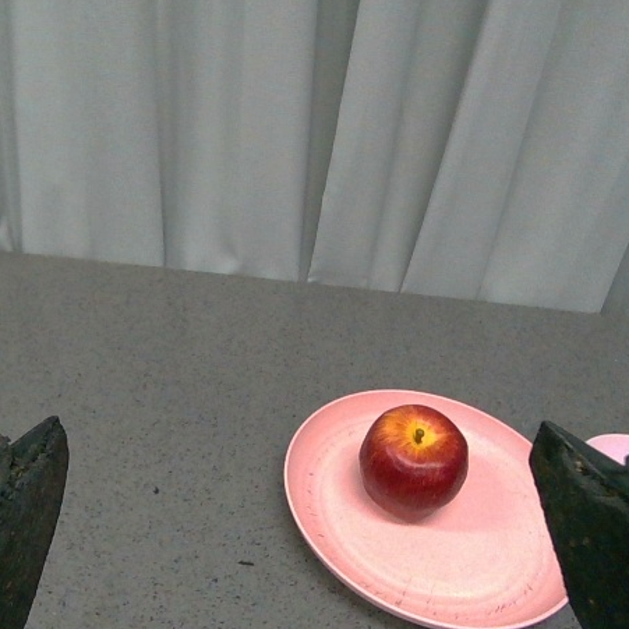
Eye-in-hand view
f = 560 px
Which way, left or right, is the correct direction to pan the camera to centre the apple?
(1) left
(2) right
2

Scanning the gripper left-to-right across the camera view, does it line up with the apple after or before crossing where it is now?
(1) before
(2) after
2

